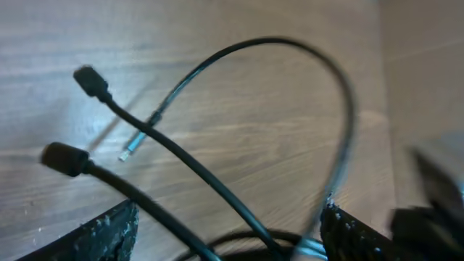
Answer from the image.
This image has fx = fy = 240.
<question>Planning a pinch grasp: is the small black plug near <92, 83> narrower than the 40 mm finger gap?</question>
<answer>yes</answer>
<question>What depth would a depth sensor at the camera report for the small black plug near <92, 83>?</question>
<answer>272 mm</answer>
